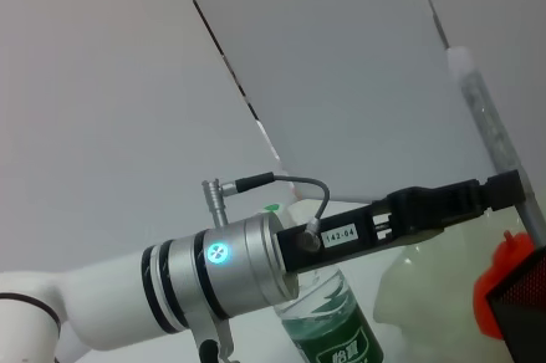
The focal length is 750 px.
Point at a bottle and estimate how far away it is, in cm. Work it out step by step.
Position in the image: (326, 323)
Endpoints: (303, 359), (368, 325)
Span in the image = √((368 − 303)² + (359 − 325)²) = 73 px
Actual span ≈ 5.6 cm
Depth = focal length × actual span ÷ span in the image = 750 × 5.6 ÷ 73 = 57.5 cm
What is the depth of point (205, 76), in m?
1.018
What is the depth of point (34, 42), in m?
0.897
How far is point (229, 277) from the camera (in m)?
0.455
